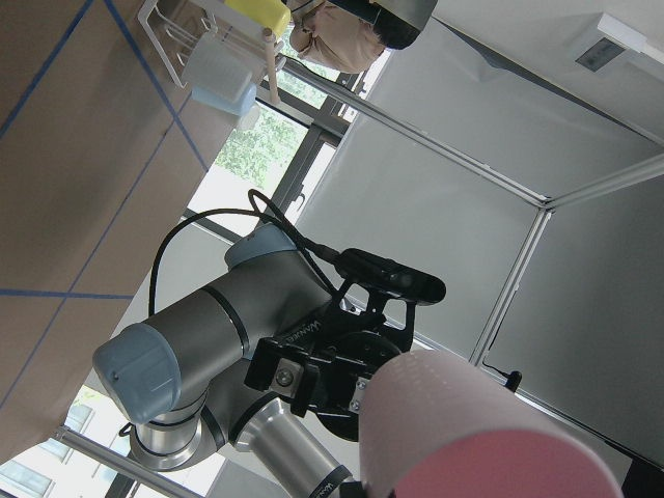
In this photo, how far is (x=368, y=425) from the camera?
0.554 feet

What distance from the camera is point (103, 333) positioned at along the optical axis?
3.952ft

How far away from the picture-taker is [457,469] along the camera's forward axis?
137 millimetres

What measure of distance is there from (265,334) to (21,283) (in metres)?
0.465

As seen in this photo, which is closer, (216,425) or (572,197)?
(216,425)

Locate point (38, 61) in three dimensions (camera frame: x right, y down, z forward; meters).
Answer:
(-0.321, -0.208, 0.526)

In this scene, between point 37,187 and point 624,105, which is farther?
point 624,105

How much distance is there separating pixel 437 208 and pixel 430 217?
0.227 ft

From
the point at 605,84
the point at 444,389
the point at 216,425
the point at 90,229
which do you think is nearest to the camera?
the point at 444,389

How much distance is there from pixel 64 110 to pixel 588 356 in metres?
2.862

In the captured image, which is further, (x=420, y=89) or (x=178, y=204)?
(x=420, y=89)

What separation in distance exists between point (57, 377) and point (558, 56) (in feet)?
9.086

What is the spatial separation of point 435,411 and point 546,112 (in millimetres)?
3080

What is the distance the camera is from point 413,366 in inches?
7.15

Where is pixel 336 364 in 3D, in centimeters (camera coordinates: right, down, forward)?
(0.3, 7.2, 30.8)

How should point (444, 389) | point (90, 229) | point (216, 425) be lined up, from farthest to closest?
point (90, 229)
point (216, 425)
point (444, 389)

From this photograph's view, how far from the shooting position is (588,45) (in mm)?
2410

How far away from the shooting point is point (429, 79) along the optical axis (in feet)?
9.203

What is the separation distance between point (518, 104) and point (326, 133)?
1138 millimetres

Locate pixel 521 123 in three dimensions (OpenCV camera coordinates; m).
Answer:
(1.102, -0.746, 2.815)

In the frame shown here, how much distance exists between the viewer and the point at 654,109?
2.647m

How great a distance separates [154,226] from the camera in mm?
1160

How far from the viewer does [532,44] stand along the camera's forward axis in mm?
2646
